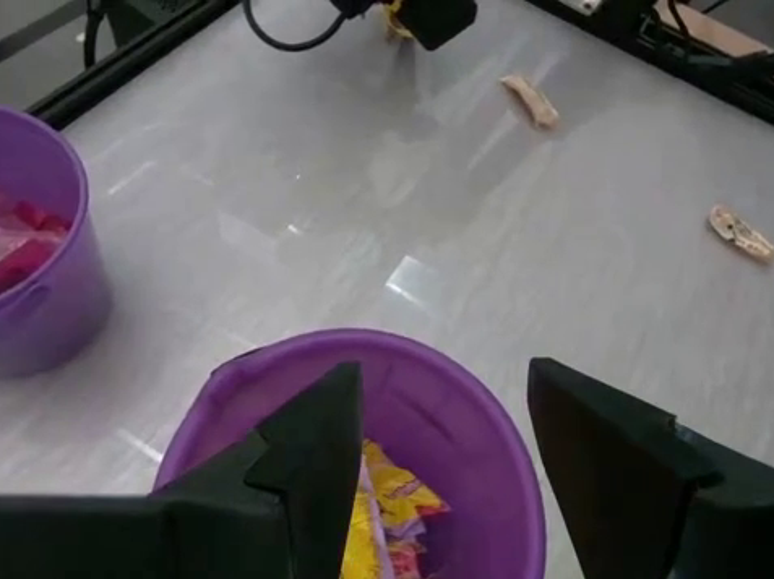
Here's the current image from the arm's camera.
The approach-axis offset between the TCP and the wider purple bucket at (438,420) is 0.148 m.
